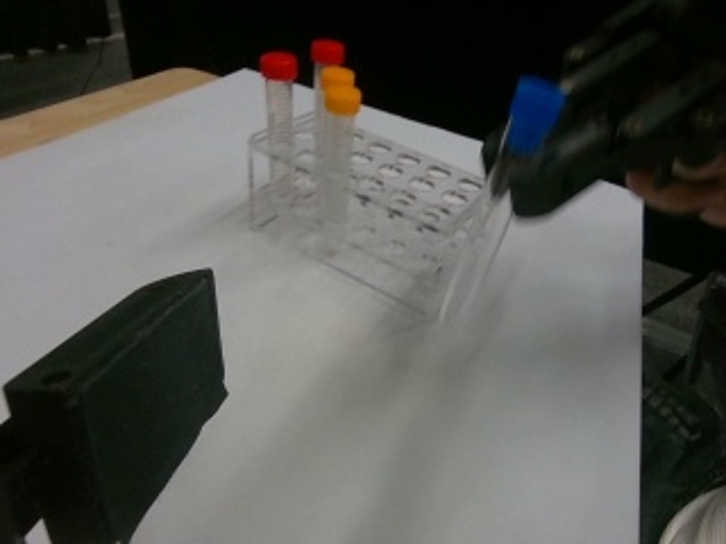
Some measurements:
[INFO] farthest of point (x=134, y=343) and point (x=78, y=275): point (x=78, y=275)
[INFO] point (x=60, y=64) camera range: 213.0 cm
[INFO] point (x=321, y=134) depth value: 31.9 cm
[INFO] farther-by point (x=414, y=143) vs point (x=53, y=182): 12.9 cm
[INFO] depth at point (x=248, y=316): 30.8 cm
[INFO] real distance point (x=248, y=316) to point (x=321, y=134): 12.3 cm
